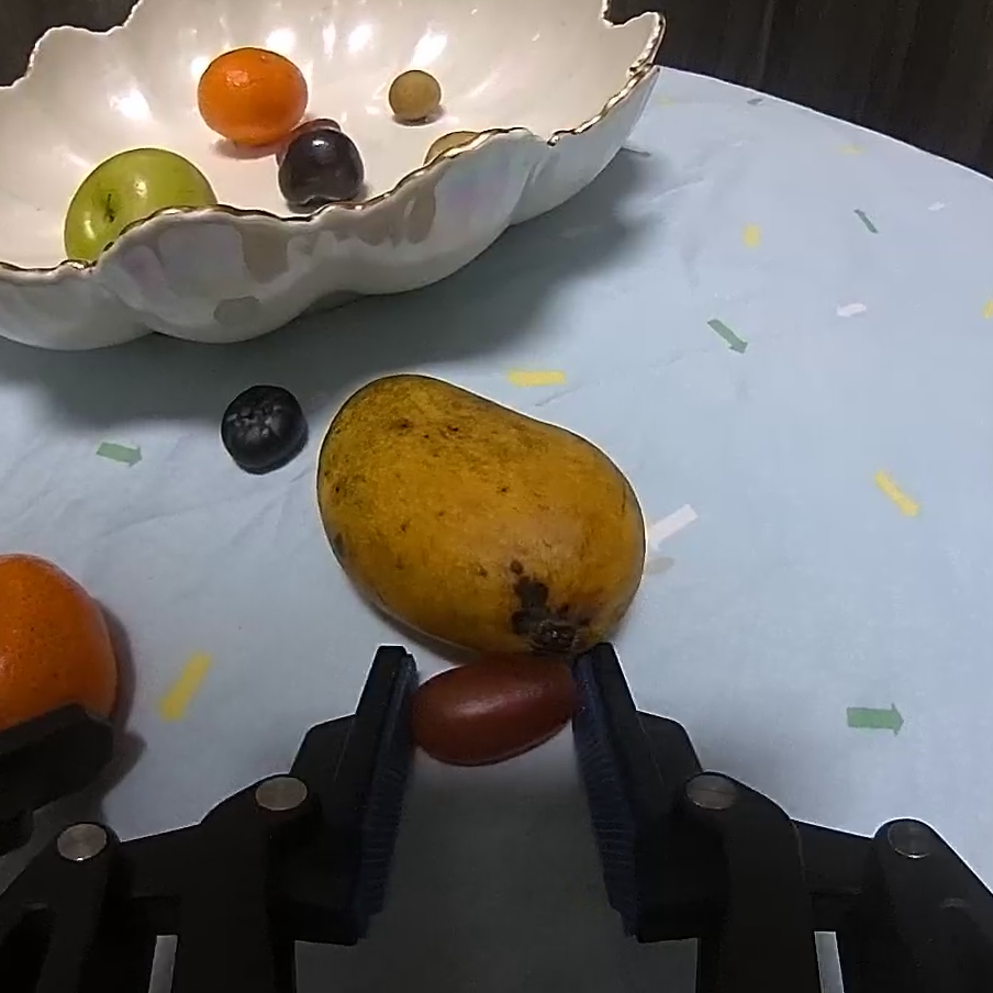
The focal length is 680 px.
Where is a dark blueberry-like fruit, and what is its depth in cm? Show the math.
Pixel: (265, 422)
Edges: (228, 450), (298, 404)
Span in the image = √((298 - 228)² + (450 - 404)²) = 84 px
True span ≈ 2.0 cm
Depth = focal length × true span / span in the image = 680 × 2.0 / 84 = 16.2 cm
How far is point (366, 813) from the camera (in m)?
0.079
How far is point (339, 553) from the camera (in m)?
0.124
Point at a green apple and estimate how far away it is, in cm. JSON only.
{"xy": [131, 185], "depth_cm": 15.3}
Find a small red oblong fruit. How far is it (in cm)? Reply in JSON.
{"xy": [491, 710], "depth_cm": 11.0}
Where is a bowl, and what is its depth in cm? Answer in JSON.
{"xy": [534, 70], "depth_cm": 23.6}
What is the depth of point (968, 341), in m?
0.184
